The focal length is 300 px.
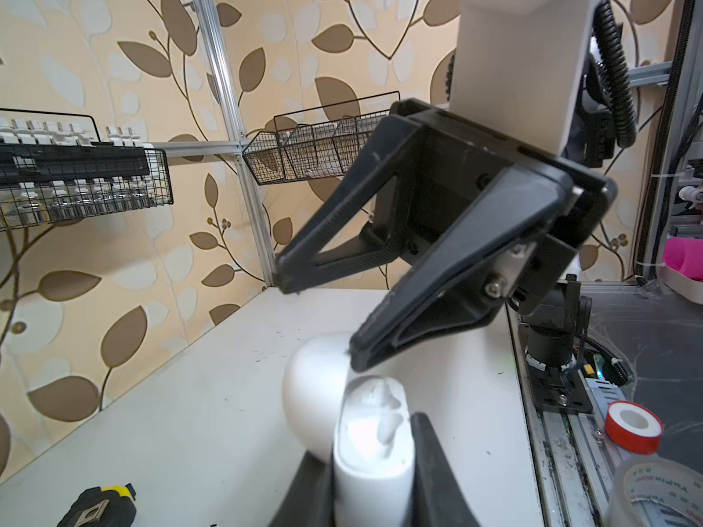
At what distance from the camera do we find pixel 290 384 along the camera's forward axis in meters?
0.079

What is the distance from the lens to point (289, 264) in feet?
0.333

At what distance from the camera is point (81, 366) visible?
571mm

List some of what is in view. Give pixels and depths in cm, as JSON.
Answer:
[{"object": "white charging case", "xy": [375, 484], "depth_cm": 6.4}]

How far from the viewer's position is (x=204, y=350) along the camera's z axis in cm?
69.5

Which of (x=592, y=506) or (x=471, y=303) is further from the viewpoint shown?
(x=592, y=506)

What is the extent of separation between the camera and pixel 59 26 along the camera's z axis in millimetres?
556

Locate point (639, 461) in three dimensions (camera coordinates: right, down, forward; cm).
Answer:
(27.6, 17.8, 25.9)

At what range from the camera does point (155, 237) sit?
696 mm

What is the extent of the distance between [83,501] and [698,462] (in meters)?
0.695

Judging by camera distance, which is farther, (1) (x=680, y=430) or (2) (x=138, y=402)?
(2) (x=138, y=402)

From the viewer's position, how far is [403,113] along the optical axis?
139 mm

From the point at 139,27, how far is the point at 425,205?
84.7 cm

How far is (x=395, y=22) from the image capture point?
2.148ft

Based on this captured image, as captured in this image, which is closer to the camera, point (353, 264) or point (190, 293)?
point (353, 264)

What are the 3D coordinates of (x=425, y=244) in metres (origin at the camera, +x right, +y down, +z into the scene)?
(0.039, -0.009, 0.149)

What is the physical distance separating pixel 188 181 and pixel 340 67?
1.513 ft

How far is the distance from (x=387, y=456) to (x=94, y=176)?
1.827ft
